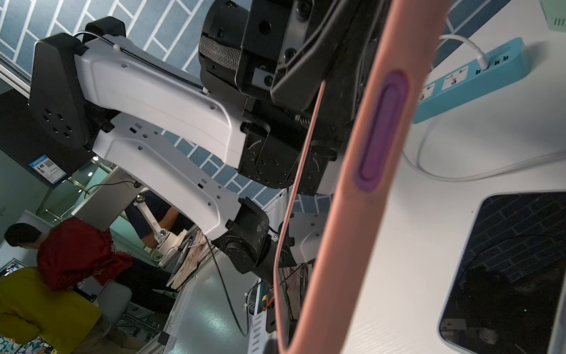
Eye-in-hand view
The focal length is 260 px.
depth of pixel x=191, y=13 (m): 0.55
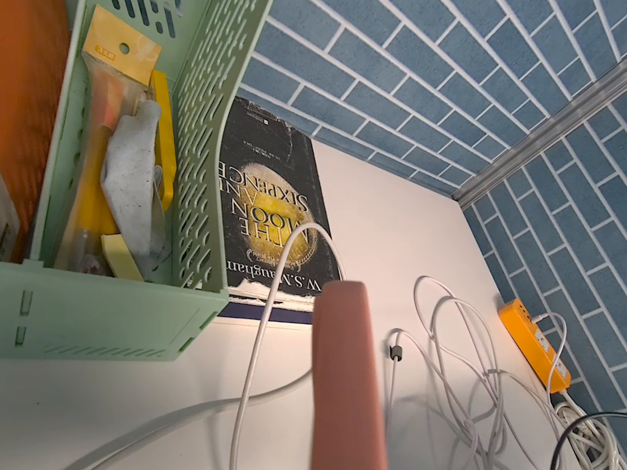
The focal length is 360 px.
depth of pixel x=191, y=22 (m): 0.33
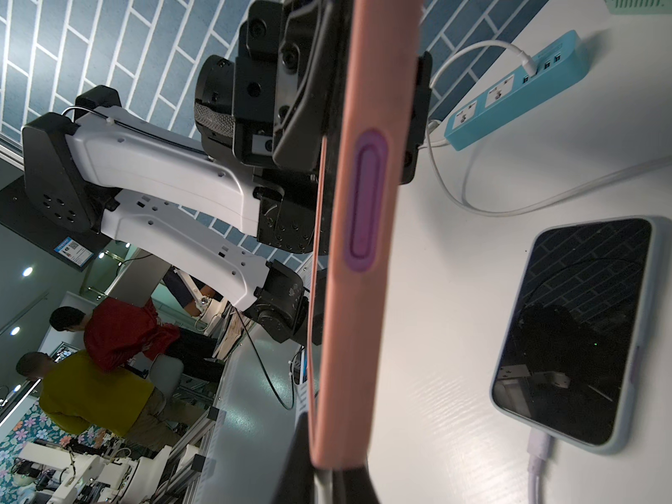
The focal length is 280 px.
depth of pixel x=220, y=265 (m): 0.37
